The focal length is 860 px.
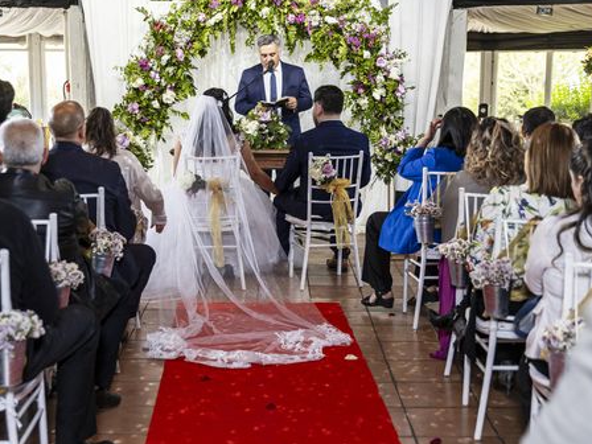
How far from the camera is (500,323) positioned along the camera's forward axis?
11.6 ft

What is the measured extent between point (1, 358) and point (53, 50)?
35.5 ft

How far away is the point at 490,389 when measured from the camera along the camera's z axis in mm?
4099

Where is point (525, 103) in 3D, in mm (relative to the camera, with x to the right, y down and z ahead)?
(3434, -1773, 13018)

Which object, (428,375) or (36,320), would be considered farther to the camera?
(428,375)

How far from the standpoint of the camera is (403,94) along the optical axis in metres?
7.46

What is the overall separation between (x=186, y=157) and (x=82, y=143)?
1588mm

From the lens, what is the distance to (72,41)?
8.32 meters

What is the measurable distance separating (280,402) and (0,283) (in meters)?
1.62

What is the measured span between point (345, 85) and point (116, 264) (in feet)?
13.6

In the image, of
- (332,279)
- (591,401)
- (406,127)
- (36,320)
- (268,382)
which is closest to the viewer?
(591,401)

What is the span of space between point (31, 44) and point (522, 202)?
1036cm

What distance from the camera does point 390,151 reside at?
721cm

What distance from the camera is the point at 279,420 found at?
3.63 meters

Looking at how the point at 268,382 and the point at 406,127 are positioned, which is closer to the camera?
the point at 268,382

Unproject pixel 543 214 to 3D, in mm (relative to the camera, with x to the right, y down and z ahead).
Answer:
(987, -29, 3465)

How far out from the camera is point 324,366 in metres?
4.32

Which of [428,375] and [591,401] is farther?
[428,375]

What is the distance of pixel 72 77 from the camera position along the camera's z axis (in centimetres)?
841

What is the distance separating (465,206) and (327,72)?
4011mm

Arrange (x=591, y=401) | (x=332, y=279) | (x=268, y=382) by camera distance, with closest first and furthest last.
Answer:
(x=591, y=401), (x=268, y=382), (x=332, y=279)

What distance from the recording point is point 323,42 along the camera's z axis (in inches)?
291

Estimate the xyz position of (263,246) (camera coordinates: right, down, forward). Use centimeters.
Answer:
(-23, 18, 616)
